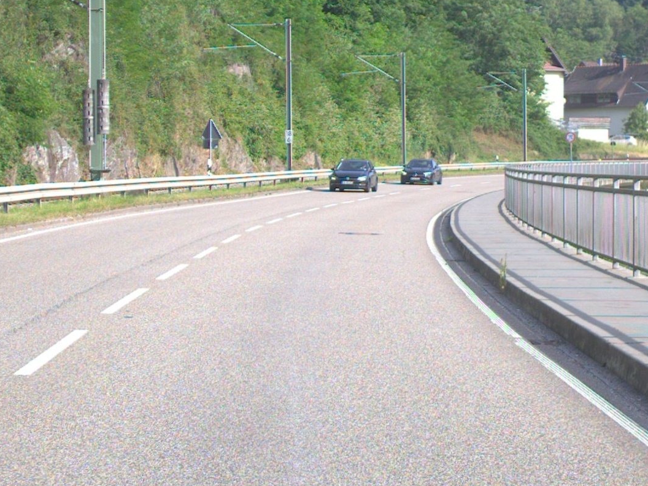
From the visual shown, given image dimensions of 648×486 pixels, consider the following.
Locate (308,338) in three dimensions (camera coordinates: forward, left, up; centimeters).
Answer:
(1818, 13, -82)

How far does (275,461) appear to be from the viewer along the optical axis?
10.8 meters

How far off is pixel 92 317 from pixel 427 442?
857 centimetres

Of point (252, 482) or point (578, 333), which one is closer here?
point (252, 482)

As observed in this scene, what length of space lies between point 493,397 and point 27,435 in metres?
3.64

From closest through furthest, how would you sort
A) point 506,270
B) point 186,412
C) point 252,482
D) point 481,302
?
point 252,482 → point 186,412 → point 481,302 → point 506,270

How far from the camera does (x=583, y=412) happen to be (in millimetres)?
13179

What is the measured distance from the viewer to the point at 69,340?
17526 millimetres

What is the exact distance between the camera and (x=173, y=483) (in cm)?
1000

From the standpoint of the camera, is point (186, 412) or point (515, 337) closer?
point (186, 412)

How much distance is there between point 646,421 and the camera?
12.8 metres

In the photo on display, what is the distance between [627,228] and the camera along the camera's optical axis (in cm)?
2734

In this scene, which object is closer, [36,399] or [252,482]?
[252,482]

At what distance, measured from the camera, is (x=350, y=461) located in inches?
424

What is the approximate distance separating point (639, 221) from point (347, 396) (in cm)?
1283

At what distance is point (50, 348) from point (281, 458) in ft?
20.6

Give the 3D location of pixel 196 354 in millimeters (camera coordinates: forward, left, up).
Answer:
(16616, 1010, -871)

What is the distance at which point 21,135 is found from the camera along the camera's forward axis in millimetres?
77678

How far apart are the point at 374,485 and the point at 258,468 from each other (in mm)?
702

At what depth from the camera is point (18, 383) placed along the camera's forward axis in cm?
1422

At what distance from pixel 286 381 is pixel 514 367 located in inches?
85.6

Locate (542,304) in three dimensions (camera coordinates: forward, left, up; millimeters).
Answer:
(22416, -2326, -655)

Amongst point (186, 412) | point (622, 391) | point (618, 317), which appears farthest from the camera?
point (618, 317)
